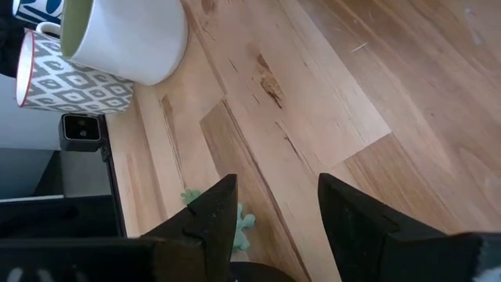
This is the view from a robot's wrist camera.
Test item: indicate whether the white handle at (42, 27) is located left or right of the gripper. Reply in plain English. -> My answer: left.
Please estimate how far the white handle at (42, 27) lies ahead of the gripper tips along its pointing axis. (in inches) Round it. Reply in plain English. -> That'd be 9 inches.
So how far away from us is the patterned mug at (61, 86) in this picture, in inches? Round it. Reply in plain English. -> It's about 11 inches away.
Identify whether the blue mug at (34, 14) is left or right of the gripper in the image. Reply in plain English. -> I'm going with left.
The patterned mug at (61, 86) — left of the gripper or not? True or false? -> true
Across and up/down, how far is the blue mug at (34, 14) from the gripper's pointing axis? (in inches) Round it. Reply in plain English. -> It's 12 inches left and 4 inches up in the gripper's frame.
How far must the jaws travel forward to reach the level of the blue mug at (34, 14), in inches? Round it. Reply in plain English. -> Roughly 11 inches.
